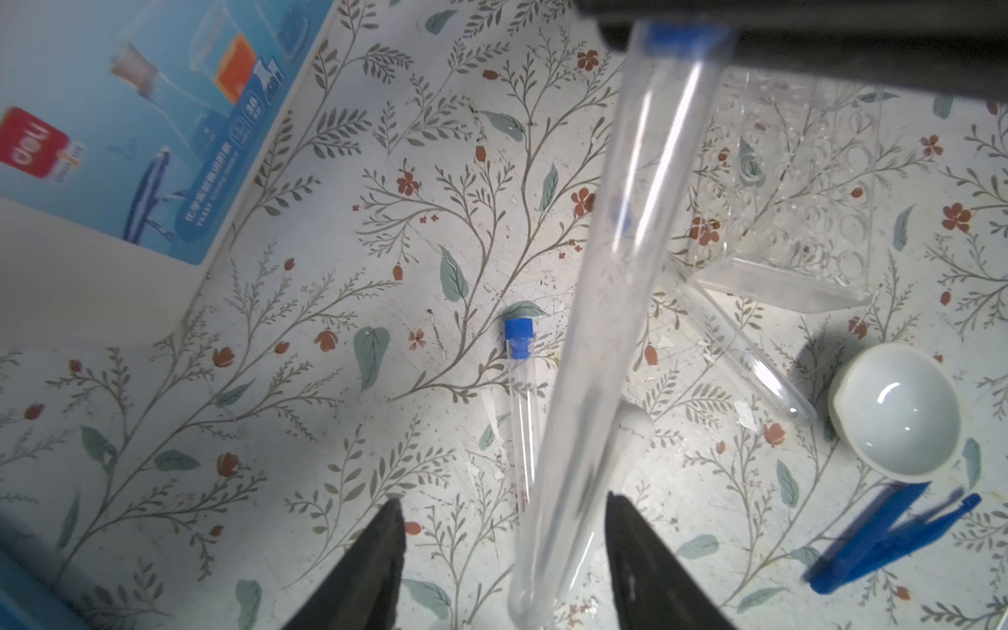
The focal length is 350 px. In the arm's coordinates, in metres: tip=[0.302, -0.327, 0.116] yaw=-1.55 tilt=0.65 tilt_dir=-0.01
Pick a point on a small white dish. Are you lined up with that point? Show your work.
Small white dish: pixel (898, 410)
Spot straight below the gripper: (496, 451)
Gap right in the picture ≈ 0.217 m
Gap up in the picture ≈ 0.019 m
Picture right, in the arm's axes = (cos(yaw), sin(yaw)) = (cos(-1.55), sin(-1.55)) = (0.021, -1.000)
Picture up, in the arm's axes = (-sin(yaw), cos(yaw)) = (1.000, 0.021)
Move = gap right × picture right + gap up × picture up = 0.217 × (0.021, -1.000) + 0.019 × (1.000, 0.021) = (0.024, -0.217) m
New position = tip + move = (0.302, -0.327) + (0.024, -0.217) = (0.326, -0.544) m
Distance to move = √(0.024² + (-0.217)²) = 0.218 m
Lined up (within 0.02 m)? 0.218 ≥ 0.02, so no
